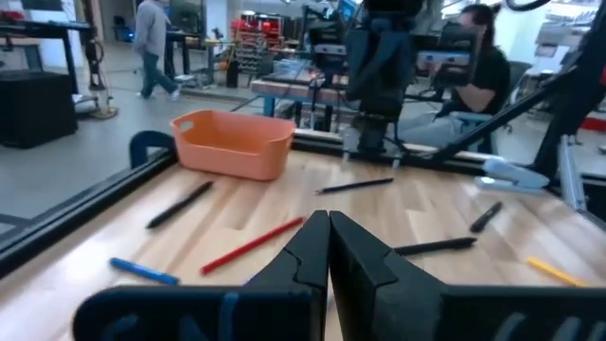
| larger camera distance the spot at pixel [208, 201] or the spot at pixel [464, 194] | spot at pixel [464, 194] |
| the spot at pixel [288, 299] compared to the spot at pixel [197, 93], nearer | spot at pixel [288, 299] |
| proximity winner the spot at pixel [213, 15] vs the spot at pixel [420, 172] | spot at pixel [420, 172] |
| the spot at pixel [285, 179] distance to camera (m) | 0.544 |
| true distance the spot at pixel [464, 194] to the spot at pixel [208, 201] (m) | 0.446 |
